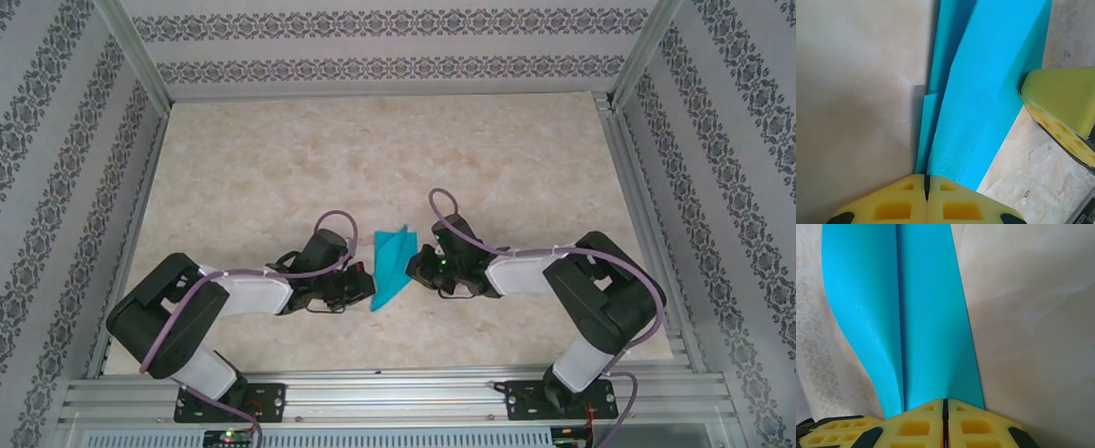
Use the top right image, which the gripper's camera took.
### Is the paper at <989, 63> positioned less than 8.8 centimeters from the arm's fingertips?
yes

